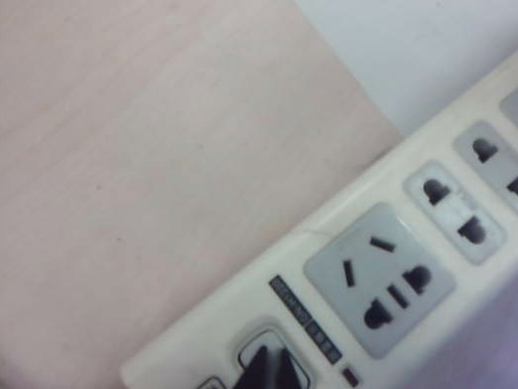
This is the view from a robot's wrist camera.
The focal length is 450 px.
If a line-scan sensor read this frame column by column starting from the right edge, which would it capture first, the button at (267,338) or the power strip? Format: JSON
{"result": "the power strip"}
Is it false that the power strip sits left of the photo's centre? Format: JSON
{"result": "yes"}
